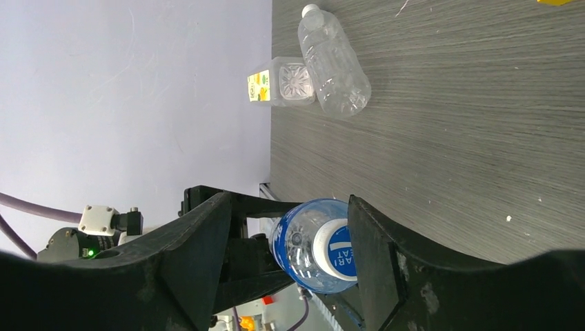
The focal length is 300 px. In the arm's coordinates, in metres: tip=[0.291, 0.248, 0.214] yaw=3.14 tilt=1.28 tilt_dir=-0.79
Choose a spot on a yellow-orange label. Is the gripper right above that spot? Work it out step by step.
Yellow-orange label: at (259, 81)
Going straight down, the gripper lands at: (529, 176)
Gap right in the picture ≈ -0.408 m
Gap up in the picture ≈ 0.120 m
Picture right, in the arm's axes = (cos(yaw), sin(yaw)) = (cos(3.14), sin(3.14)) = (-1.000, 0.002)
Picture up, in the arm's axes = (-sin(yaw), cos(yaw)) = (-0.002, -1.000)
Move = gap right × picture right + gap up × picture up = -0.408 × (-1.000, 0.002) + 0.120 × (-0.002, -1.000) = (0.408, -0.121) m
Goal = tip + move = (0.291, 0.248) + (0.408, -0.121) = (0.699, 0.127) m
Length of the move = √(0.408² + (-0.121)²) = 0.426 m
Lined up (within 0.02 m)? 0.426 ≥ 0.02, so no
